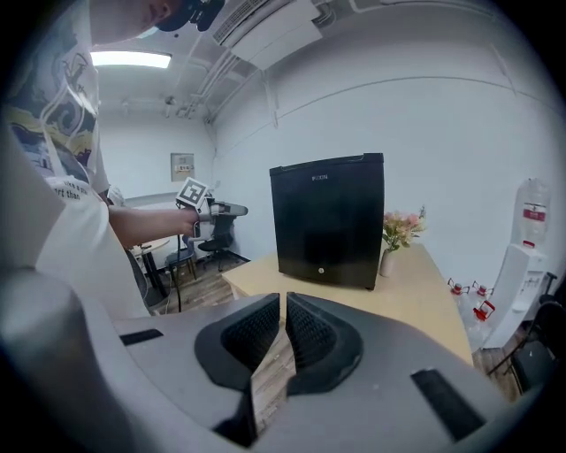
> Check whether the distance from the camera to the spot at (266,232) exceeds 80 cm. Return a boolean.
true
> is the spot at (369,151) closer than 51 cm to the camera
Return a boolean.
false
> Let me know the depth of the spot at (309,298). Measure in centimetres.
9.4 cm
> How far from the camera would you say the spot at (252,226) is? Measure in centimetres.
203.9 cm
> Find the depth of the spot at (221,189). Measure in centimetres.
240.6 cm
